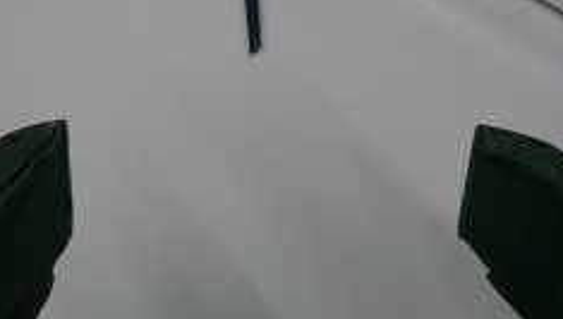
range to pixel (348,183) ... 182 mm
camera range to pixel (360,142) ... 191 mm
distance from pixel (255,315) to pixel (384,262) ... 43 mm
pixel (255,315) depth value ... 154 mm
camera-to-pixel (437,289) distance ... 164 mm
